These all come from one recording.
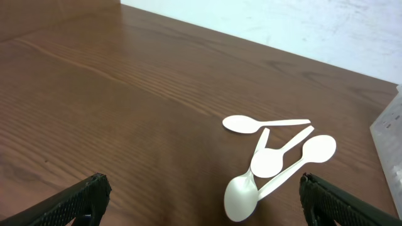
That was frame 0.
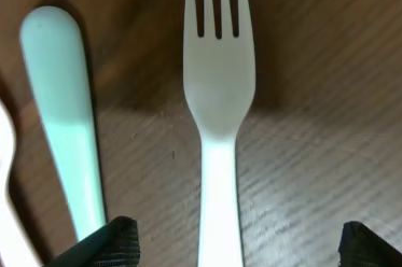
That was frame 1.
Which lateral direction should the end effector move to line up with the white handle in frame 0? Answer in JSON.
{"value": "right"}

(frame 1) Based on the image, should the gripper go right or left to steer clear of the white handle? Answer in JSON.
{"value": "right"}

